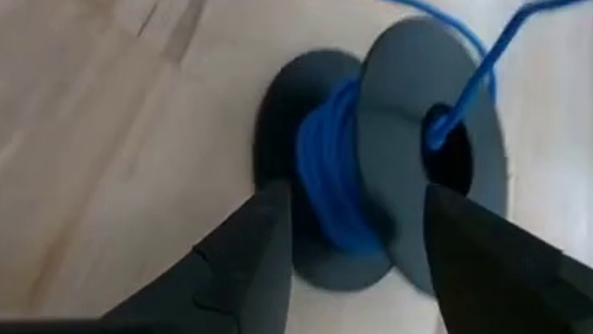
in gripper frame, up/down to the black spool at column 418, row 66 in cm? Positive means down.
Answer:
-2.4
Could you tell me how far to the left or right the black spool at column 418, row 66 is from the fingers in cm? Count right as positive.
Answer:
1.3
How far forward along the gripper's pointing direction does the black spool at column 418, row 66 sit relative to the gripper's fingertips in cm?
Answer:
1.8
